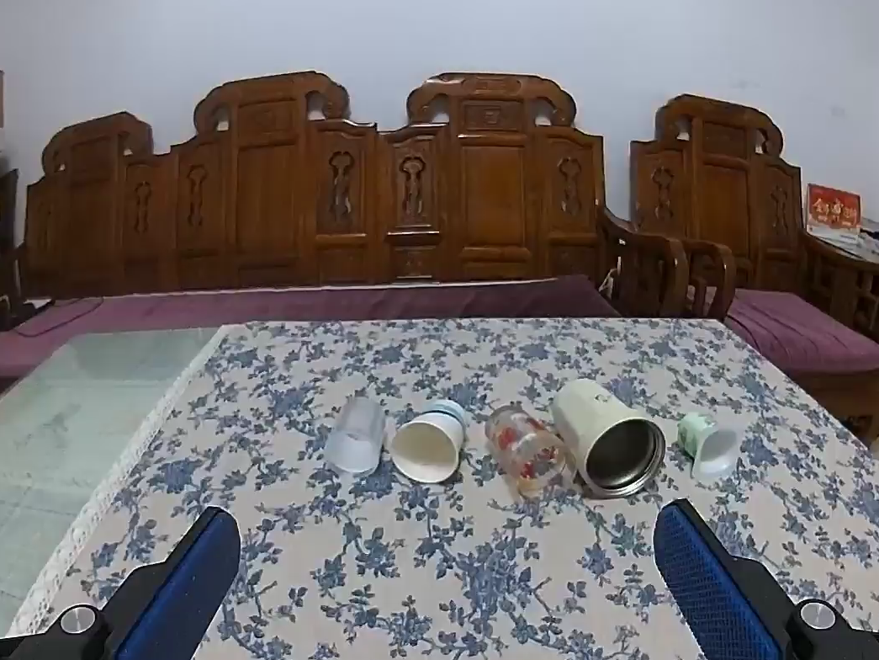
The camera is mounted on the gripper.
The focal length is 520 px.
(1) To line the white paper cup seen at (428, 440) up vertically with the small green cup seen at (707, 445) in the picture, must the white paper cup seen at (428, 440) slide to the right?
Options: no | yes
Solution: yes
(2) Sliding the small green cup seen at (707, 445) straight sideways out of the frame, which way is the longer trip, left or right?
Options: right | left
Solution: left
